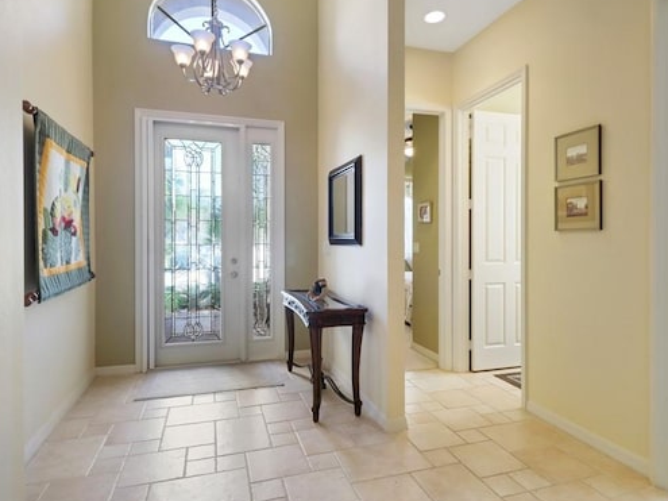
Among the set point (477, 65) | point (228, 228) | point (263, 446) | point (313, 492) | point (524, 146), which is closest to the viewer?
point (313, 492)

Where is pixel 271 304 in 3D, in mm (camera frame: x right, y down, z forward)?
(-679, 591, 4454)

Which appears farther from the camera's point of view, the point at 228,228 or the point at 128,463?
the point at 228,228

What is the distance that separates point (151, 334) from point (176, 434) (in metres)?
1.62

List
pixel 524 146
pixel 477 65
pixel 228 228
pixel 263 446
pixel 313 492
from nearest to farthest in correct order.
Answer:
1. pixel 313 492
2. pixel 263 446
3. pixel 524 146
4. pixel 477 65
5. pixel 228 228

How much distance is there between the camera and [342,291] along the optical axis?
3.69 m

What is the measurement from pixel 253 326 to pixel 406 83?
9.64 ft

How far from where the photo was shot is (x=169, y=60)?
13.4 ft

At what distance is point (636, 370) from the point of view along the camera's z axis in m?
2.23

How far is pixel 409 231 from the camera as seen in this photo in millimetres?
6304

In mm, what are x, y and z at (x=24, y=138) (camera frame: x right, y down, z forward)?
(-1844, -670, 2439)

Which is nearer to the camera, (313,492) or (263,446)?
(313,492)

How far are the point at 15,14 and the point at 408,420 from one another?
3079mm

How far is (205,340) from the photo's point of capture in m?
4.31

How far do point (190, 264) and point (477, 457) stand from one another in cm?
316

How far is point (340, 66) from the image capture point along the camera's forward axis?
145 inches

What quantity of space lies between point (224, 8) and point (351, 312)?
361cm

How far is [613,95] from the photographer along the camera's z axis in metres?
2.32

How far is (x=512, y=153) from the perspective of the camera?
13.1ft

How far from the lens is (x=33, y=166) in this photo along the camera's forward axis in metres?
2.49

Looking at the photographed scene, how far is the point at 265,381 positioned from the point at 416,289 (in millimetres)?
1983

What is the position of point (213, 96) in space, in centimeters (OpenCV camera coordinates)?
(-124, -159, 419)

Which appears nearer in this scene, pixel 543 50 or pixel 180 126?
pixel 543 50
